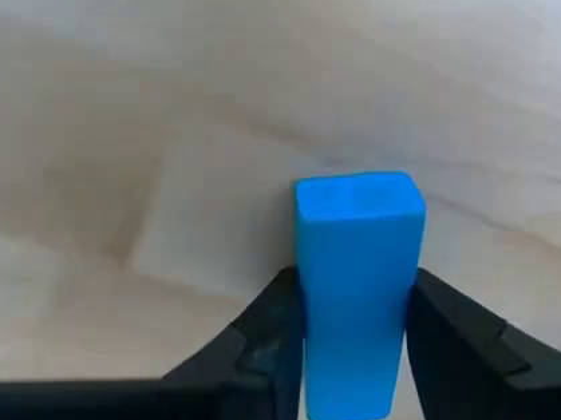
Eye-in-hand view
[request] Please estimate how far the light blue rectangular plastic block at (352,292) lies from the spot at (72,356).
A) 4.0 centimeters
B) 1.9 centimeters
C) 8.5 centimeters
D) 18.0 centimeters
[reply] C) 8.5 centimeters
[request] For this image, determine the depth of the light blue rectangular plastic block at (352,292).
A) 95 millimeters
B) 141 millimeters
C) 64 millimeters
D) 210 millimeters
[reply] A) 95 millimeters
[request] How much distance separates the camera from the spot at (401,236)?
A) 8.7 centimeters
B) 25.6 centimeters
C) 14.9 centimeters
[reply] A) 8.7 centimeters
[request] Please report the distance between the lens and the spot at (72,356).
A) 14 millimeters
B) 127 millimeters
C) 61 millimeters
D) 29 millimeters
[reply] B) 127 millimeters
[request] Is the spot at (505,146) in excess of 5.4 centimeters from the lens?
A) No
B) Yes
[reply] B) Yes
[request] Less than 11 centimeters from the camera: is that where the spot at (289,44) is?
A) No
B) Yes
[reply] B) Yes
